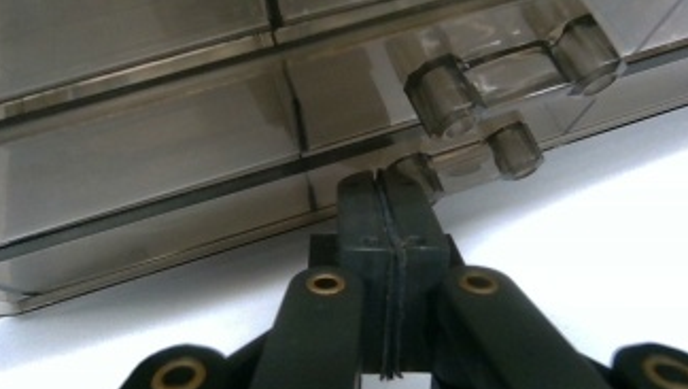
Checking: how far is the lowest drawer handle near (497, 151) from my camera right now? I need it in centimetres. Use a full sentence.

Relative to the camera, the lowest drawer handle near (497, 151) sits at a depth of 9.6 cm.

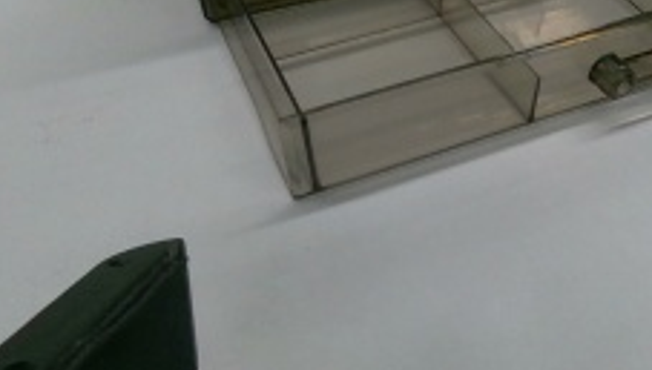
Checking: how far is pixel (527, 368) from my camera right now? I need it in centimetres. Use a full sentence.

Relative to the camera, pixel (527, 368) sits at a depth of 14.0 cm.

